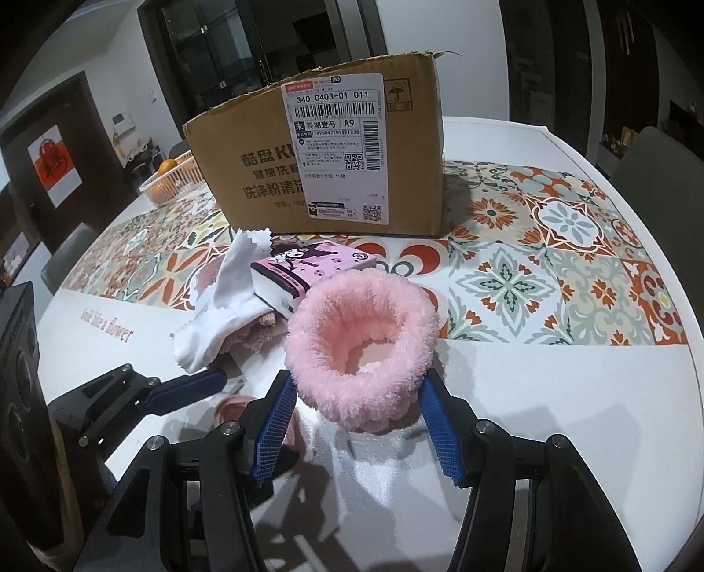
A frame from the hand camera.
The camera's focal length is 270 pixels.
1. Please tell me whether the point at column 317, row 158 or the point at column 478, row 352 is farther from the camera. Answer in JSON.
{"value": "point at column 317, row 158"}
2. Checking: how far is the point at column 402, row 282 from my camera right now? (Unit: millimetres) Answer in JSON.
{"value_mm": 131}
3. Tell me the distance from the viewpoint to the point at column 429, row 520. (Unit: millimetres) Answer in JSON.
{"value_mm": 97}
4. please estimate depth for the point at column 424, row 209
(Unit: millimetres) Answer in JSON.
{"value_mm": 199}
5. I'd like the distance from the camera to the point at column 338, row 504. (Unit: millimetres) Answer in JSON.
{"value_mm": 110}
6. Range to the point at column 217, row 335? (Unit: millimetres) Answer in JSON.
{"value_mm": 148}
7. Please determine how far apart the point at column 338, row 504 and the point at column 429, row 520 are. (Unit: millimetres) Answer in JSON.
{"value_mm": 46}
